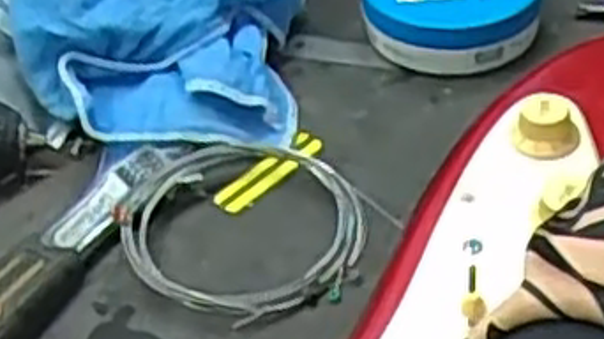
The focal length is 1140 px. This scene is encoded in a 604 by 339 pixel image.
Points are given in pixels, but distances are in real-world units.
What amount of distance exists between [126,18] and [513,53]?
0.562 ft

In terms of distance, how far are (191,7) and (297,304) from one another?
15.3 cm

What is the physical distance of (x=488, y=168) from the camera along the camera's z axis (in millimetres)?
386

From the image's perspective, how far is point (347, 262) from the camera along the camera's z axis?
16.84 inches

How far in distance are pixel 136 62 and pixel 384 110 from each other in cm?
11.0

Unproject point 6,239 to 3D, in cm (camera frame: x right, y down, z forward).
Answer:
(-11.7, 2.7, 46.6)

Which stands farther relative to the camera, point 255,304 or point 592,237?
point 255,304

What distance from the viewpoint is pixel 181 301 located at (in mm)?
418

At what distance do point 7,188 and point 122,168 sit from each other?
52 millimetres

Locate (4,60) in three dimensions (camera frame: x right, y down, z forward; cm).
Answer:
(-12.9, -4.7, 50.4)

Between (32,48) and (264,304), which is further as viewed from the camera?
(32,48)

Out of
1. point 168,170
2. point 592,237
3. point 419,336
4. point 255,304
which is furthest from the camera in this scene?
point 168,170

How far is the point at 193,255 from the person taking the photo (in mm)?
442

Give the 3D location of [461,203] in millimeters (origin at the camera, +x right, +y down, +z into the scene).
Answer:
(54, 12, 380)

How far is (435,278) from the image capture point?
0.353 metres

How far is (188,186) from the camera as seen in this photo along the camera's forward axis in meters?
0.465

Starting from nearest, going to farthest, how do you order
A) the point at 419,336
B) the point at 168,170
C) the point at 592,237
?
1. the point at 592,237
2. the point at 419,336
3. the point at 168,170

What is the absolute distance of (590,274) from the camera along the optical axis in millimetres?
243

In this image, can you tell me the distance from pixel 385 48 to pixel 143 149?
12.3cm

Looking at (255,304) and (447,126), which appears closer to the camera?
(255,304)

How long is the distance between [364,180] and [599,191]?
7.74 inches

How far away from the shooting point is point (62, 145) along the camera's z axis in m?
0.504

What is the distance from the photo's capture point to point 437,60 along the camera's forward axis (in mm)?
503
